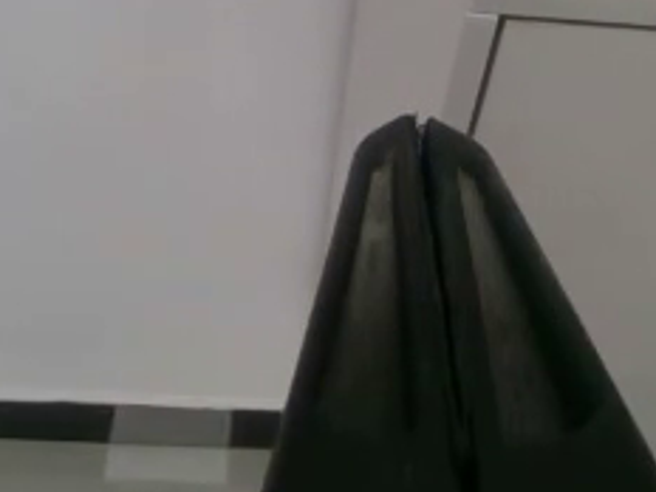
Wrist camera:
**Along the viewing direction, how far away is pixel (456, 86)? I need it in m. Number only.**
0.276

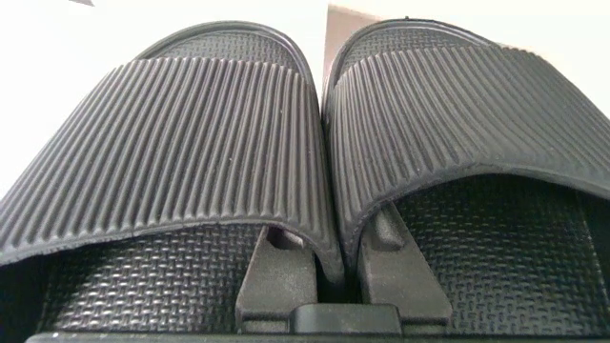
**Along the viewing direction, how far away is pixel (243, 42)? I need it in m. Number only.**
0.140

